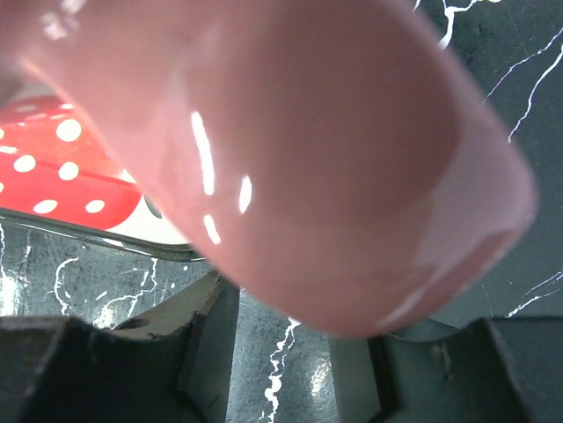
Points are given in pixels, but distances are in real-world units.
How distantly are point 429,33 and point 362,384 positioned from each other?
0.376 ft

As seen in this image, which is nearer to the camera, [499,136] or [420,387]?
[420,387]

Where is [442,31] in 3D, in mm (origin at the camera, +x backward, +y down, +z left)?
(-118, -64, -55)

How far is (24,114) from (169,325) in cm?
10.6

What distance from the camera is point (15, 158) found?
131 millimetres

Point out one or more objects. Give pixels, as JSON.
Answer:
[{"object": "handle", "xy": [290, 150]}]

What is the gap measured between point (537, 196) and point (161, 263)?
163mm

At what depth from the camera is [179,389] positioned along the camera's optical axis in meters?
0.063

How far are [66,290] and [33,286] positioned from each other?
0.60 inches

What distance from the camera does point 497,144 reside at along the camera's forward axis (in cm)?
13.4

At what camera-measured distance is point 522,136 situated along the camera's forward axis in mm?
130

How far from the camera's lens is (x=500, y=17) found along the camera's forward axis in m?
0.116

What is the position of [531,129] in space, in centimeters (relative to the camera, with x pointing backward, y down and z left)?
(-13.0, -3.2, -9.4)

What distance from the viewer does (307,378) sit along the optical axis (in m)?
0.179

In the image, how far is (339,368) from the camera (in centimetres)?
10.4

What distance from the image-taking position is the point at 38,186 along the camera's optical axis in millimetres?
132

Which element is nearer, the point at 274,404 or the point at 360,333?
the point at 360,333

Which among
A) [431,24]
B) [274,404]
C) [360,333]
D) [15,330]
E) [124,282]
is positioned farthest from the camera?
[274,404]
